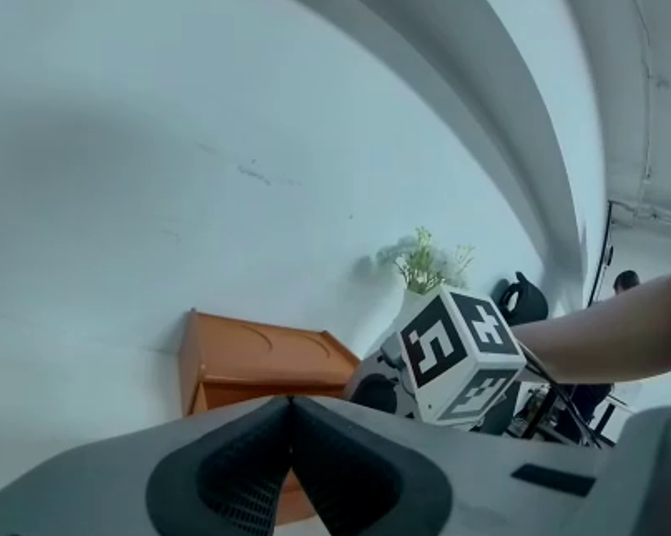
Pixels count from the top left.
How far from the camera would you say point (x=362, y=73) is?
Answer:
39 cm.
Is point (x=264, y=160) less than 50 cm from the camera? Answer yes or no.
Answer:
Yes.
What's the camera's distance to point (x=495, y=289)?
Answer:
91 cm.
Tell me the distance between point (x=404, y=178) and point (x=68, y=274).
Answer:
58 cm.
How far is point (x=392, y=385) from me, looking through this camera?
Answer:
24 cm.
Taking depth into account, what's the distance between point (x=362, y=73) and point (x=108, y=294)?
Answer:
53 cm.
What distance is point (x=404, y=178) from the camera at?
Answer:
49 cm.
